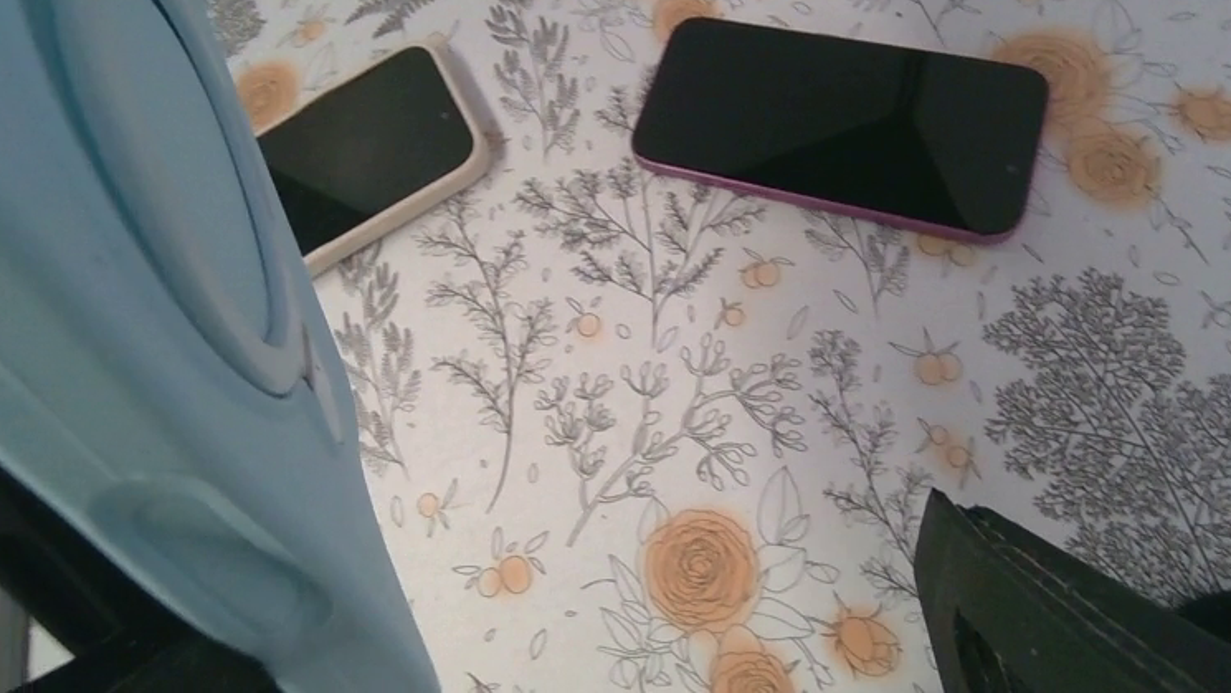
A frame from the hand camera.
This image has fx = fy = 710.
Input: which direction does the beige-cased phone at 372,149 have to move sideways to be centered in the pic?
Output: right
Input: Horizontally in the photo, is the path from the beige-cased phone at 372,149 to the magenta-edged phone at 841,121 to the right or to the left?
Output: right
